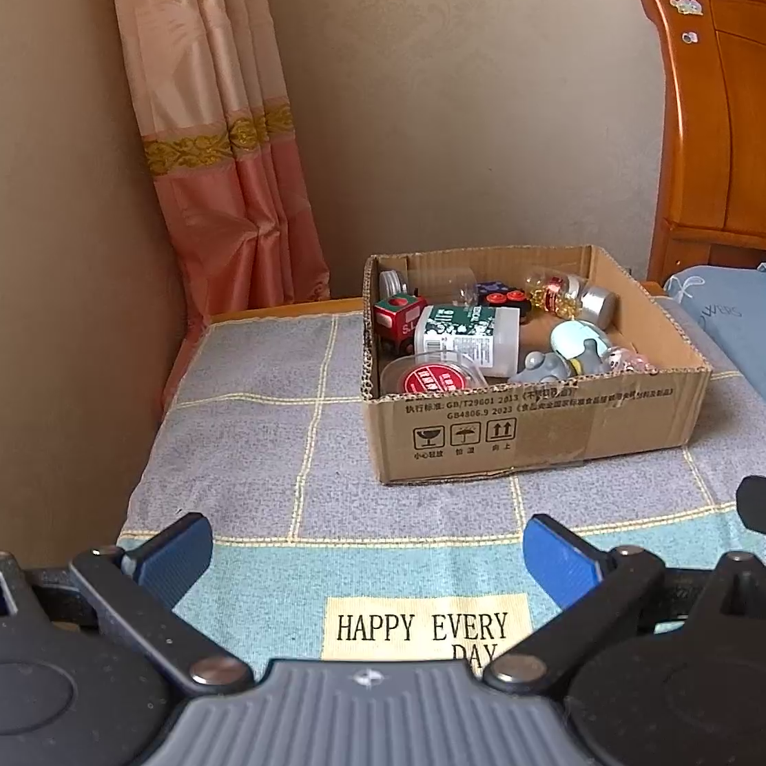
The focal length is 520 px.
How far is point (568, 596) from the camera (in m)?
0.11
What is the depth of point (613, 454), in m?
0.35
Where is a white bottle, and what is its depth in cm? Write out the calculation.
Pixel: (483, 331)
Endpoints: (414, 337), (518, 342)
Size in the image = √((518 - 414)² + (342 - 337)²) = 104 px
Real size ≈ 8.2 cm
Depth = focal length · real size / size in the image = 520 · 8.2 / 104 = 41.0 cm
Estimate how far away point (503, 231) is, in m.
1.04
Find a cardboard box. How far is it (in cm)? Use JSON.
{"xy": [505, 428], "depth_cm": 33.3}
